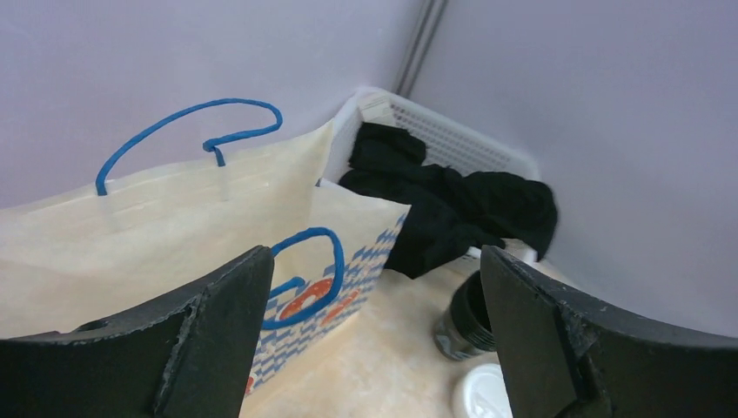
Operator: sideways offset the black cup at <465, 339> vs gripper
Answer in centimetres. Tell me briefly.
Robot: Something like 10.5 centimetres right.
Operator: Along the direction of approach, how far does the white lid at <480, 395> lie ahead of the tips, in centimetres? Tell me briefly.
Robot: Approximately 3.9 centimetres.
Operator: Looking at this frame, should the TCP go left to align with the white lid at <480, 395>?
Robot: no
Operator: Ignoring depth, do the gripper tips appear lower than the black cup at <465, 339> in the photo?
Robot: No.
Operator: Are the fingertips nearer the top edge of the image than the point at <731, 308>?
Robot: Yes.
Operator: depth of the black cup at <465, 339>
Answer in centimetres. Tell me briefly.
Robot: The black cup at <465, 339> sits about 44.0 centimetres away.
